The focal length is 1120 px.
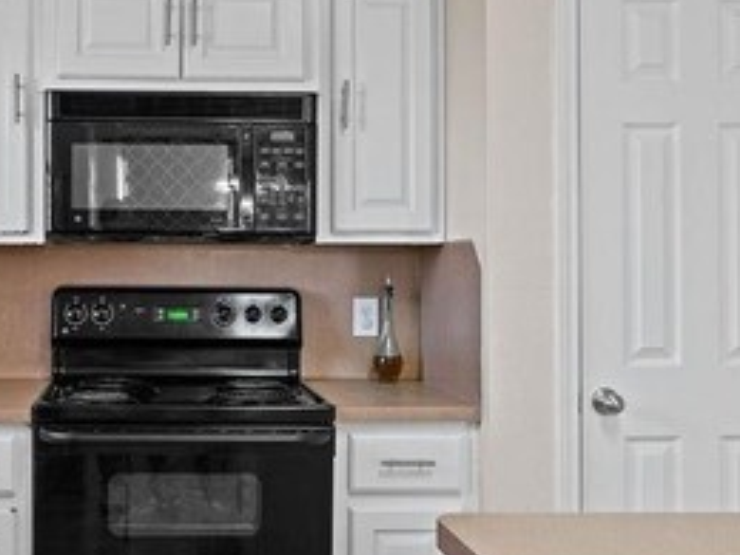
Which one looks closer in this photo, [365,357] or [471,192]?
[471,192]

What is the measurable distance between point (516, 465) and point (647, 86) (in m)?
1.00

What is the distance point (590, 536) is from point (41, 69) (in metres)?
2.16

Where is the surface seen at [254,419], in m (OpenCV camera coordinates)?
(-0.29, 0.35, 2.77)

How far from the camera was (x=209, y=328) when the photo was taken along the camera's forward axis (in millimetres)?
3292

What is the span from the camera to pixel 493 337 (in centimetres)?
288

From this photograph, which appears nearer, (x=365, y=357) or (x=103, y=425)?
(x=103, y=425)

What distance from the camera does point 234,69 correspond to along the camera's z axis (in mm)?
3068

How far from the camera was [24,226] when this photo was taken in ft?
9.96

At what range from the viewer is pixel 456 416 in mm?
2899

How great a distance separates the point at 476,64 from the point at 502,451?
98 cm

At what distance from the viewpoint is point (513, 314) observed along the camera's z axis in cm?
288

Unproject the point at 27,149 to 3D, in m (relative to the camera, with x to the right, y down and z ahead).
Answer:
(-0.95, -0.36, 3.03)

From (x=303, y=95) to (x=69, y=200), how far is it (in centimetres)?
71

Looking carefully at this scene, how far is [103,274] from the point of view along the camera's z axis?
3.39 metres

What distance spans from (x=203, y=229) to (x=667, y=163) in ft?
3.93

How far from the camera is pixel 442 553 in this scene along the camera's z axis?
1.50 m

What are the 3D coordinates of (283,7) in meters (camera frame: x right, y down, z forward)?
(-0.24, -0.74, 3.09)

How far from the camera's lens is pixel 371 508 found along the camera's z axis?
2880 mm

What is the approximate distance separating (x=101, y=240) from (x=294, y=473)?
85 cm

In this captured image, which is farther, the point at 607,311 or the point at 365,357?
the point at 365,357
